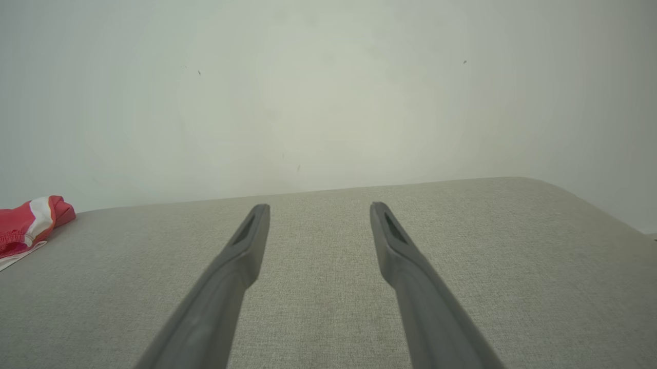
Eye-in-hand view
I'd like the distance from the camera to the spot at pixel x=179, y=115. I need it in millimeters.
592

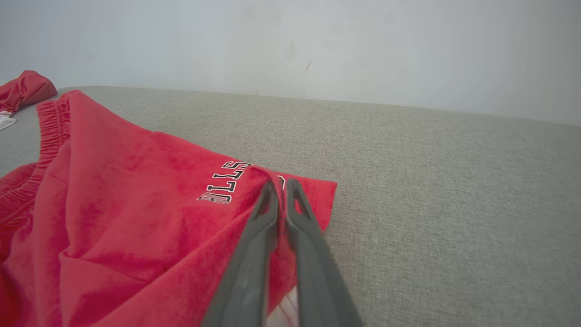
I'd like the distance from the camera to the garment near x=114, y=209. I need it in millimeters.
137

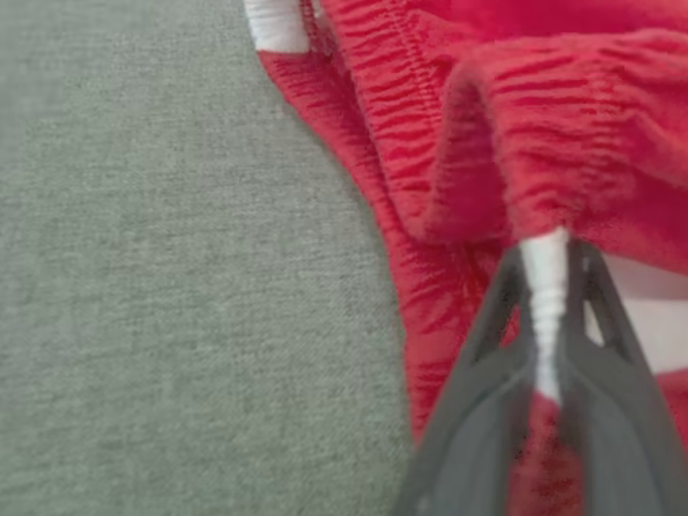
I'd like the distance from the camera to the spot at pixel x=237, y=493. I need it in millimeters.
126

